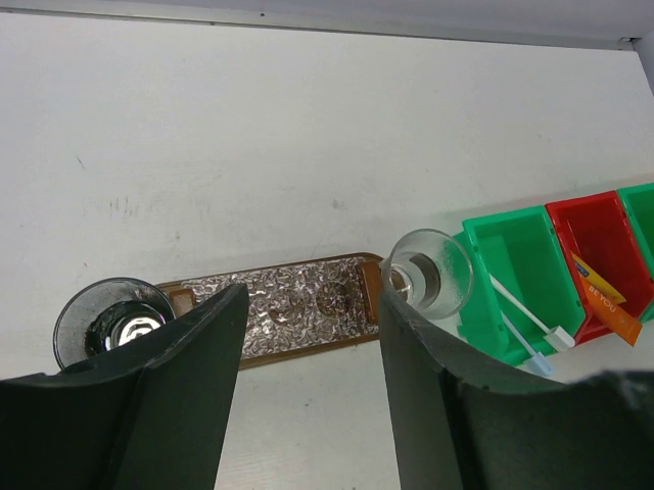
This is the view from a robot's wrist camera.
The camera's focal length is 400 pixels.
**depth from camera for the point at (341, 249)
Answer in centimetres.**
48.9 cm.

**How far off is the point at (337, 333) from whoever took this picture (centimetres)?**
36.7 cm.

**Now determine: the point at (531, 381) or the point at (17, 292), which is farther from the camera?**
The point at (17, 292).

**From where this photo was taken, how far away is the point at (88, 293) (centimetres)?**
28.8 cm.

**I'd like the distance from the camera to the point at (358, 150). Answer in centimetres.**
52.8 cm.

